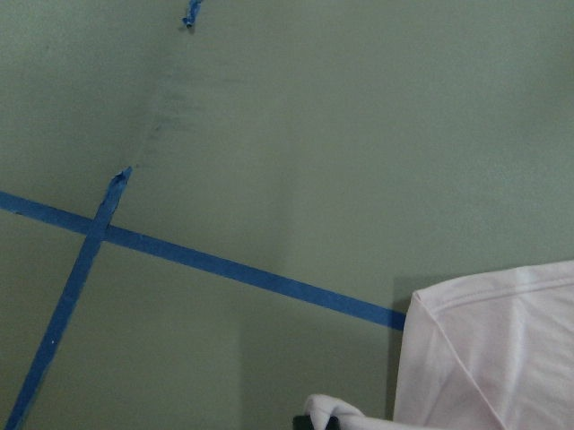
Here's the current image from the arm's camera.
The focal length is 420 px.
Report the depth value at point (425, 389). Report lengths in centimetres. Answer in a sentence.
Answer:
Point (425, 389) has a depth from the camera of 23.4 centimetres.
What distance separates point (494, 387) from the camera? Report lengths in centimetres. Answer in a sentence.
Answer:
Relative to the camera, point (494, 387) sits at a depth of 23.7 centimetres.
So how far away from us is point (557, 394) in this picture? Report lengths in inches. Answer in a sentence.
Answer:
Point (557, 394) is at a depth of 9.4 inches.
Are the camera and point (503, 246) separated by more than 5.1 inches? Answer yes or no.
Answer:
Yes.
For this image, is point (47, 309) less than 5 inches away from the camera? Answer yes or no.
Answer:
No.
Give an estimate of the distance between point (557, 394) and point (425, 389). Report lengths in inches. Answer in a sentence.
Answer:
A string stretched from point (557, 394) to point (425, 389) would measure 3.1 inches.
